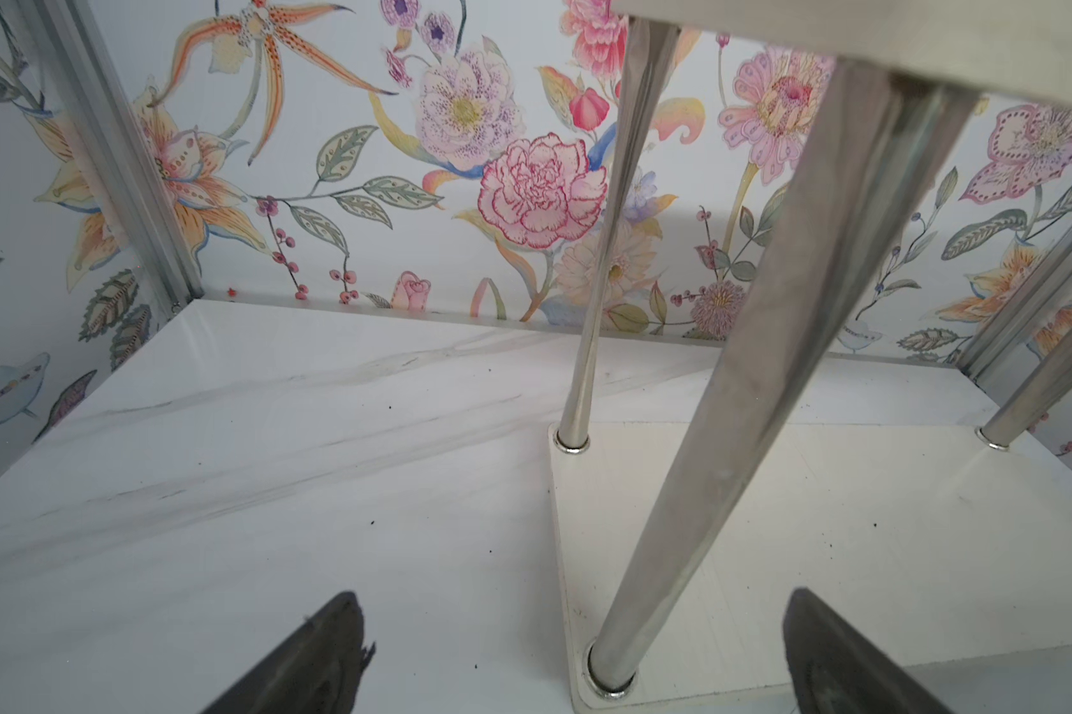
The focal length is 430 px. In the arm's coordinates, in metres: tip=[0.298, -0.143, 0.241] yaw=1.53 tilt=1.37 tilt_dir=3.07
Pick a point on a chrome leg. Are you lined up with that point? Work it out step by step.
Chrome leg: pixel (889, 120)
Going straight down, the gripper lands: below the image
Offset right in the image ≈ 0.038 m
Offset up in the image ≈ 0.038 m
Image right, in the arm's axes = (cos(yaw), sin(yaw)) = (cos(1.53), sin(1.53)) = (0.041, 0.999)
Image up, in the arm's axes = (-sin(yaw), cos(yaw)) = (-0.999, 0.041)
Move = offset right × image right + offset up × image up = 0.038 × (0.041, 0.999) + 0.038 × (-0.999, 0.041) = (-0.036, 0.040) m
New position = tip + move = (0.298, -0.143) + (-0.036, 0.040) = (0.262, -0.103) m
Length of the move = √((-0.036)² + 0.040²) = 0.054 m
Lined up (within 0.02 m)? 0.054 ≥ 0.02, so no
